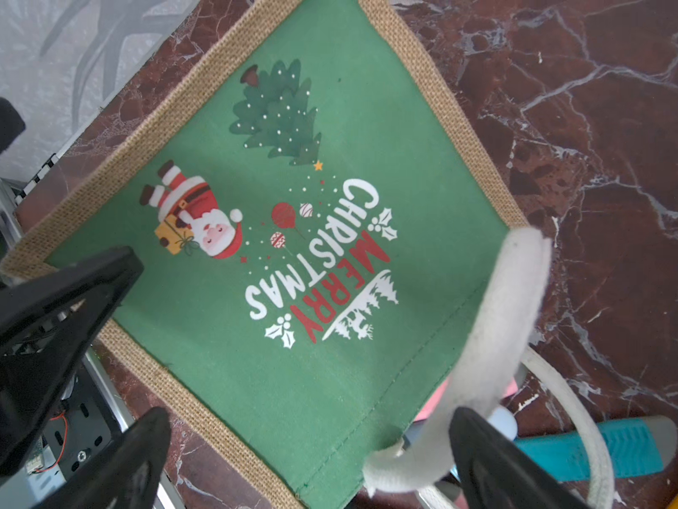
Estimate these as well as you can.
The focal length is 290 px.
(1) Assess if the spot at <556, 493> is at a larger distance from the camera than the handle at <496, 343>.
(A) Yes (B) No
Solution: B
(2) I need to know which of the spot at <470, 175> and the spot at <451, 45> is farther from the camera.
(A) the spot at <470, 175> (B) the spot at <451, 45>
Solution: B
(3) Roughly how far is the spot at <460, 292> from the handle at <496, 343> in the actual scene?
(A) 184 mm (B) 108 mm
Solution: B
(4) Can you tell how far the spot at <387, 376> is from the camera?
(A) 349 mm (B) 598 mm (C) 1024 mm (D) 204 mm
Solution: D
